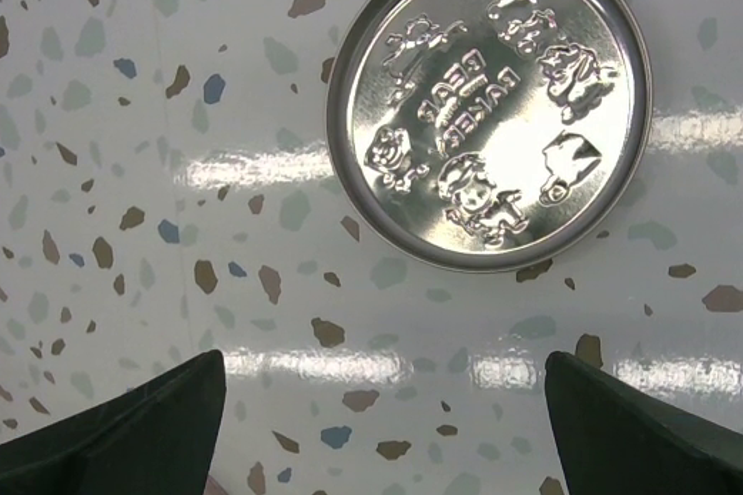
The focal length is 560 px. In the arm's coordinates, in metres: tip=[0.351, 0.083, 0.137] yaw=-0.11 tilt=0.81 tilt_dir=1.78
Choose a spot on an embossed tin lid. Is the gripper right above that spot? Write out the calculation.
Embossed tin lid: at (489, 90)
Spot straight below the gripper: (469, 307)
Gap right in the image ~ 0.009 m
Gap up in the image ~ 0.097 m
Image right, in the arm's axes = (cos(yaw), sin(yaw)) = (cos(-0.11), sin(-0.11)) = (0.994, -0.110)
Image up, in the arm's axes = (-sin(yaw), cos(yaw)) = (0.110, 0.994)
Move = gap right * image right + gap up * image up = 0.009 * (0.994, -0.110) + 0.097 * (0.110, 0.994) = (0.020, 0.095) m
Goal = tip + move = (0.351, 0.083) + (0.020, 0.095) = (0.371, 0.178) m
Distance to move = sqrt(0.020**2 + 0.095**2) = 0.097 m
Lined up (within 0.02 m)? 0.097 >= 0.02, so no
